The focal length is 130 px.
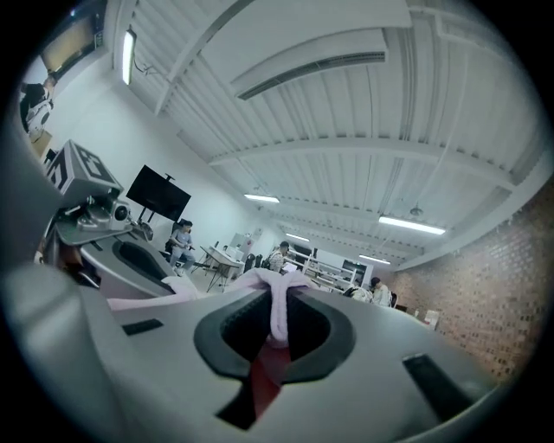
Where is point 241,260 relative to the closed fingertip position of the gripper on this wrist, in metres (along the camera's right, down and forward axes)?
(-1.083, 1.203, 3.670)

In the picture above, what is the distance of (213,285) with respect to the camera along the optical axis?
276.7 cm

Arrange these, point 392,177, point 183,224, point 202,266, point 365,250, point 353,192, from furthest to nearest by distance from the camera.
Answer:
point 365,250
point 202,266
point 183,224
point 353,192
point 392,177

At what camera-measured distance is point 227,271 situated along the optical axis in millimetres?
3311

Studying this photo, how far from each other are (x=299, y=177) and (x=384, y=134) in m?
1.628

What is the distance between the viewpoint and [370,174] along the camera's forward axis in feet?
5.237

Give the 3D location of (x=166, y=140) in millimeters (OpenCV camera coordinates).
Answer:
(-2596, -1828, 2205)

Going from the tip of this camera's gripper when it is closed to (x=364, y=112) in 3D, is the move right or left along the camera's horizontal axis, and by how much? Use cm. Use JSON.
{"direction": "right", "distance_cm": 87.5}

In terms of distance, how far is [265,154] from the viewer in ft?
6.327

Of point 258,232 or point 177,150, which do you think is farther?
point 258,232

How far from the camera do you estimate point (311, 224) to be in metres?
4.314

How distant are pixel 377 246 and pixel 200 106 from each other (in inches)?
209.27

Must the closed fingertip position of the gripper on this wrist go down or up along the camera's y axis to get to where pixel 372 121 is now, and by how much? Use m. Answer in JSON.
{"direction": "up", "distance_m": 1.051}

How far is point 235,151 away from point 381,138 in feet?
8.238

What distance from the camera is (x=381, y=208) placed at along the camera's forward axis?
84.01 inches

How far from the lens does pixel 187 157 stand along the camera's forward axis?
8.919 ft

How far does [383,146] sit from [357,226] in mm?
2630

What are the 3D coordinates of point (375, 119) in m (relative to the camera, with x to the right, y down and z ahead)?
(0.984, -1.001, 0.936)

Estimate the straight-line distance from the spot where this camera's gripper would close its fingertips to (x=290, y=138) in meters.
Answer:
2.000

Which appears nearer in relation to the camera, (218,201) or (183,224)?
(183,224)

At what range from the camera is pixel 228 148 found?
7.951ft

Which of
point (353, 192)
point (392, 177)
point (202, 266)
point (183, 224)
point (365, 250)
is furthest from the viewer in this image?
point (365, 250)

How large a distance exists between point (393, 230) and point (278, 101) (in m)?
3.499

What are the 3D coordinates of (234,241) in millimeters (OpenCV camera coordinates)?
(-1447, 767, 4152)

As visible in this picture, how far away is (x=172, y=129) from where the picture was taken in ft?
7.292

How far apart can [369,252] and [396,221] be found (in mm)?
2949

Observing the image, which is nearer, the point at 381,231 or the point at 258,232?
the point at 381,231
